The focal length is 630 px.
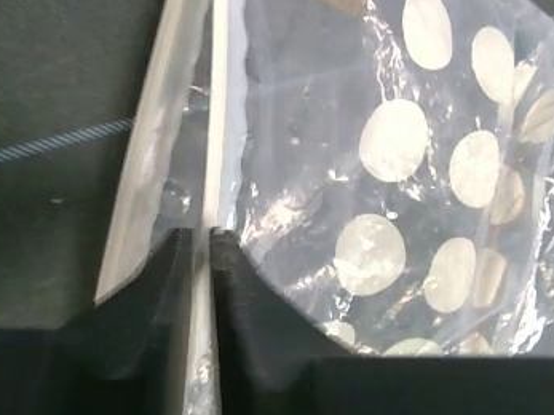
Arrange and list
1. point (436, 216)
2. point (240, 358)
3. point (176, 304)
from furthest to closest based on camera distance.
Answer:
1. point (436, 216)
2. point (176, 304)
3. point (240, 358)

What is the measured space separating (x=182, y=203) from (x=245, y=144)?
0.027m

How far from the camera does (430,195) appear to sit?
0.261 meters

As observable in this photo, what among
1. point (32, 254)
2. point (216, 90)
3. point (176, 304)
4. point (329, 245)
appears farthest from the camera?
point (329, 245)

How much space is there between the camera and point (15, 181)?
5.71 inches

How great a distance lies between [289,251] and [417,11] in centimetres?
10.2

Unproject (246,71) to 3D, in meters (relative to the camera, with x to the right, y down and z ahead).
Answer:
(-0.009, -0.040, 0.183)

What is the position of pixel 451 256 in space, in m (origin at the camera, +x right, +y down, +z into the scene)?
(0.074, 0.021, 0.280)

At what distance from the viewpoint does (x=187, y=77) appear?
17.1 centimetres

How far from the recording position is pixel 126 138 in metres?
0.164

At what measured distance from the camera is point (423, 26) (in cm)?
23.8

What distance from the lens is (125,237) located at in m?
0.168

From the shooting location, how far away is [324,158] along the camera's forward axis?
214mm

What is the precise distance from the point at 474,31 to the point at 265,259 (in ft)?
0.450

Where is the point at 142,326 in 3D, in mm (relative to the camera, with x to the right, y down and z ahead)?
(-19, 17, 87)

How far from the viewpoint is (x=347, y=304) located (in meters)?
0.238

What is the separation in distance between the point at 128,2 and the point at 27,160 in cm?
4.8

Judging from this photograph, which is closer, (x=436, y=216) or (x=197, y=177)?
(x=197, y=177)

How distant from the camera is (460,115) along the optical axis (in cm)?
26.6

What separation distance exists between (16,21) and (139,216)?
0.060 m

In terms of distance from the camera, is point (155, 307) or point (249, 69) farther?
point (249, 69)

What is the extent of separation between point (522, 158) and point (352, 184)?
0.122 m

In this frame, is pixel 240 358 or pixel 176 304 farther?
pixel 176 304
